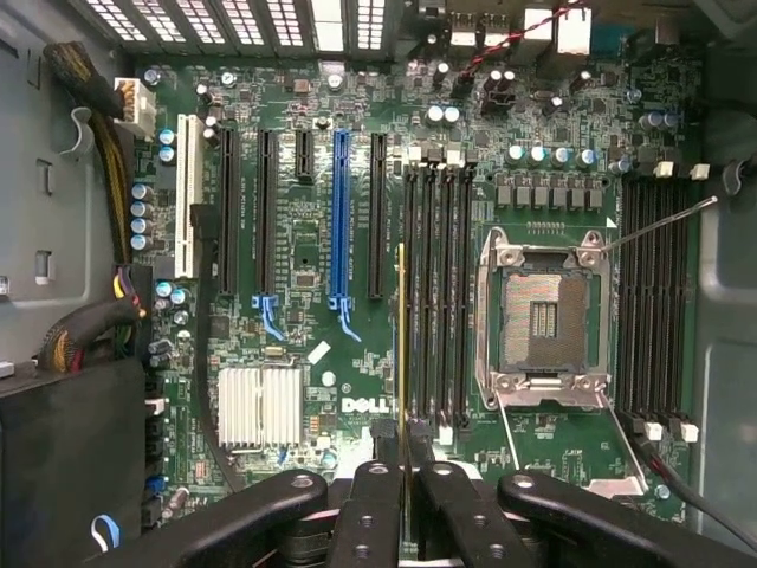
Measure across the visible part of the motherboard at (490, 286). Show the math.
Actual span ≈ 30.8 cm
Edge pixels: (154, 281), (693, 290)
Span in the image = √((693 - 154)² + (290 - 281)²) = 539 px
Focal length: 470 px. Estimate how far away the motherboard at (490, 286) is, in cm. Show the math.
Distance = focal length × actual span / span in the image = 470 × 30.8 / 539 = 26.9 cm
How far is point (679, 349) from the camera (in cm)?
26.5
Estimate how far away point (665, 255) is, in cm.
26.6
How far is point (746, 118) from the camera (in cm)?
24.0
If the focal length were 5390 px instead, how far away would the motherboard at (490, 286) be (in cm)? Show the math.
Distance = focal length × actual span / span in the image = 5390 × 30.8 / 539 = 308.0 cm
